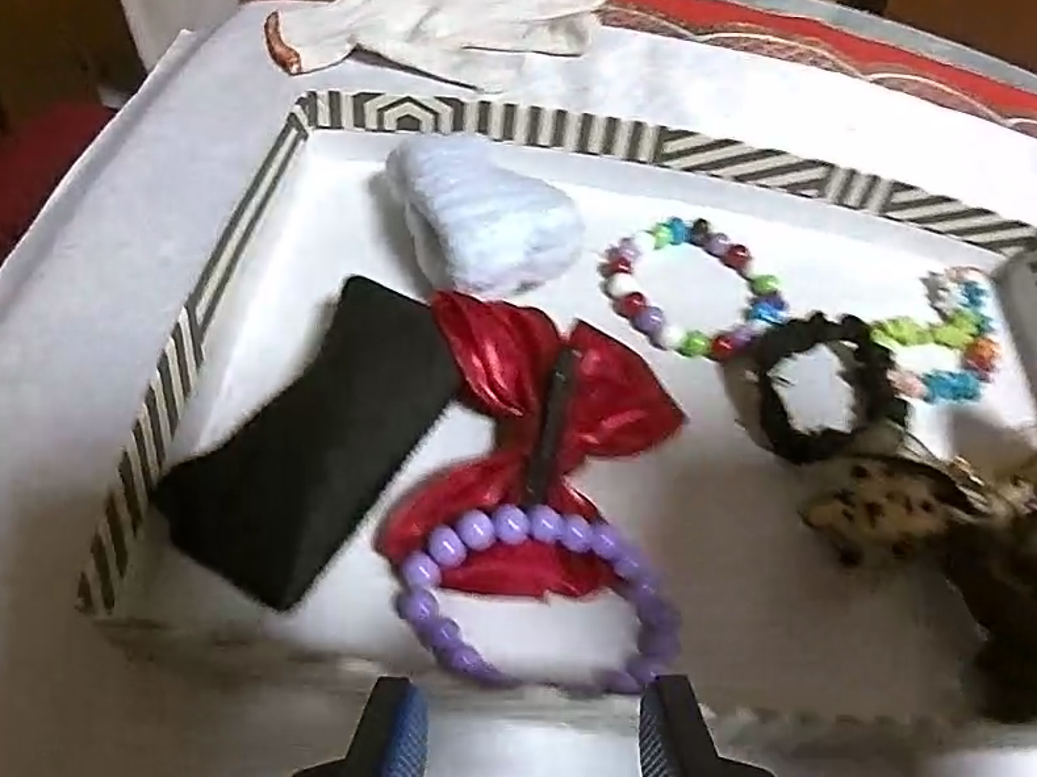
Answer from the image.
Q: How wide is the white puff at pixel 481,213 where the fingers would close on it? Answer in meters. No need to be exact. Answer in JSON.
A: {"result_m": 0.05}
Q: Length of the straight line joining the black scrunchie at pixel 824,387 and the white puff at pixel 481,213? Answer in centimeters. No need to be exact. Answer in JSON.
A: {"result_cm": 14}
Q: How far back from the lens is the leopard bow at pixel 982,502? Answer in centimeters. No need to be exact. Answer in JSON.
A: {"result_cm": 24}
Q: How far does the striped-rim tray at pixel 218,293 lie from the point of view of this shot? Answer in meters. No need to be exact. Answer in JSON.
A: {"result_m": 0.25}
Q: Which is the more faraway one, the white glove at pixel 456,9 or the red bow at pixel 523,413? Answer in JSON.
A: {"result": "white glove"}
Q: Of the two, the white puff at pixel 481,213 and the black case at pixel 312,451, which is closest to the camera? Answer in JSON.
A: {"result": "black case"}
